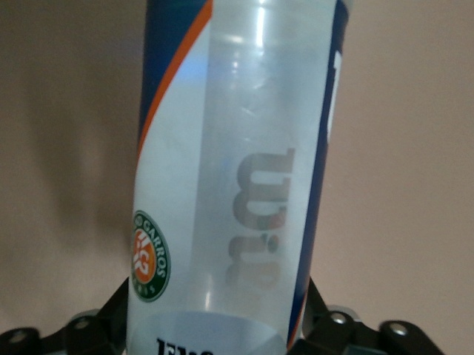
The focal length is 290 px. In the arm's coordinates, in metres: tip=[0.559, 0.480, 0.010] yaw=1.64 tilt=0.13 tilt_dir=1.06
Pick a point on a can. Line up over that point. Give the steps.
Can: pixel (241, 73)
Spot straight below the gripper: (218, 273)
Offset right in the image ~ 0.004 m
Offset up in the image ~ 0.103 m
Image right, in the arm's axes = (cos(yaw), sin(yaw)) = (cos(1.64), sin(1.64)) = (-0.069, 0.998)
Image up, in the arm's axes = (-sin(yaw), cos(yaw)) = (-0.998, -0.069)
Move = offset right * image right + offset up * image up = 0.004 * (-0.069, 0.998) + 0.103 * (-0.998, -0.069) = (-0.103, -0.003) m
Goal = tip + move = (0.559, 0.480) + (-0.103, -0.003) = (0.456, 0.477) m
Distance to move = sqrt((-0.103)**2 + (-0.003)**2) = 0.103 m
Lined up already (within 0.02 m)? 0.103 >= 0.02, so no
